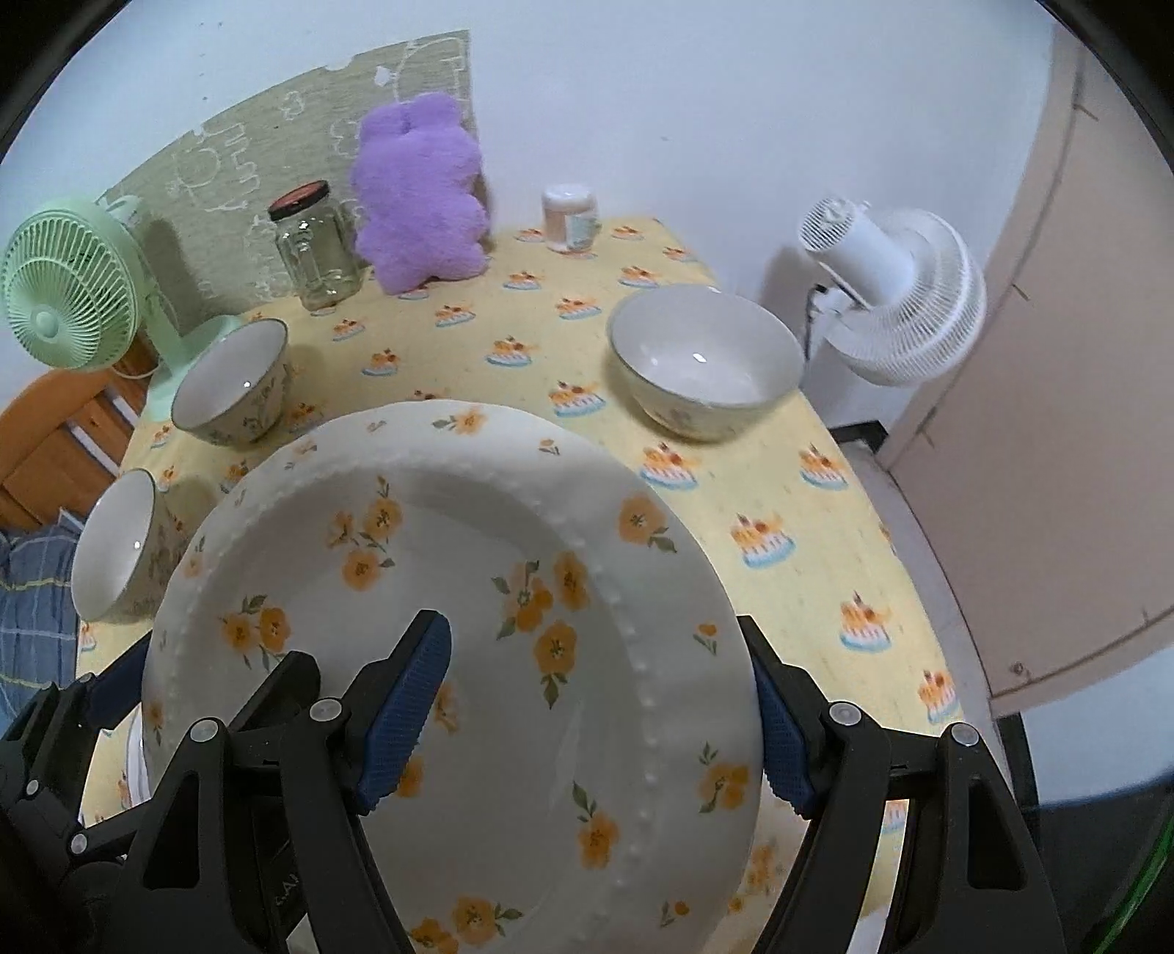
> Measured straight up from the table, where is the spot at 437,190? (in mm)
106 mm
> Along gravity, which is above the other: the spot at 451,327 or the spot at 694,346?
The spot at 694,346
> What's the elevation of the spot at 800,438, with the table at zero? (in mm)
0 mm
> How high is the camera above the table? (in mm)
247 mm
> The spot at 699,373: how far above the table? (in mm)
23 mm
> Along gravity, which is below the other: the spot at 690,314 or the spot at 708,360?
The spot at 708,360
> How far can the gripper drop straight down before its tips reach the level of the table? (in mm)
117 mm
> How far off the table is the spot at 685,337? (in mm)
41 mm
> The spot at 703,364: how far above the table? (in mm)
27 mm
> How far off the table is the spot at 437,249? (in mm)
46 mm
